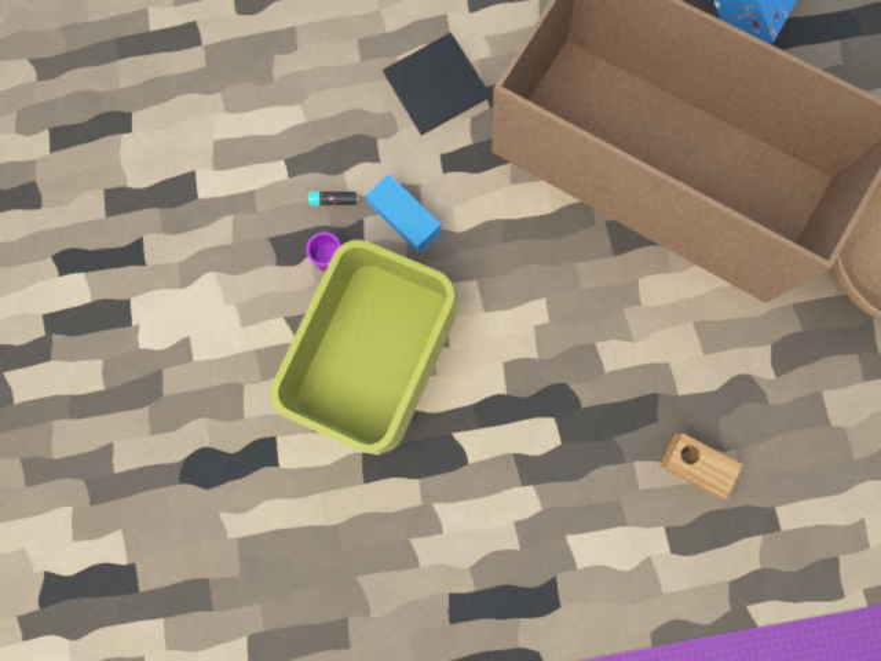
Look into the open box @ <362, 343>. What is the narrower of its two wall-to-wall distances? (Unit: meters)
0.110 metres
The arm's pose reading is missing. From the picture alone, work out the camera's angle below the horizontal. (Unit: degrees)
79 degrees
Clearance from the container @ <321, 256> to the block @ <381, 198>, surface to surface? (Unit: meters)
0.052 metres
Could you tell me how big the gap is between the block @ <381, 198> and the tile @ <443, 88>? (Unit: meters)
0.062 metres
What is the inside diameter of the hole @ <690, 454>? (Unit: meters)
0.018 metres
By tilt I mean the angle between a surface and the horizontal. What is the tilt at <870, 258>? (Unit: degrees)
0 degrees
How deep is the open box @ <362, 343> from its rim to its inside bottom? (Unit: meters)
0.067 metres
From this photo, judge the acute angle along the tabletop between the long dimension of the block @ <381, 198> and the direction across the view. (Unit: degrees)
46 degrees
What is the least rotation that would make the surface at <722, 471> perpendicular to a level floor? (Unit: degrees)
90 degrees
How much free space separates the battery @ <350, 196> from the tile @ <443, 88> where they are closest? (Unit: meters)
0.095 metres
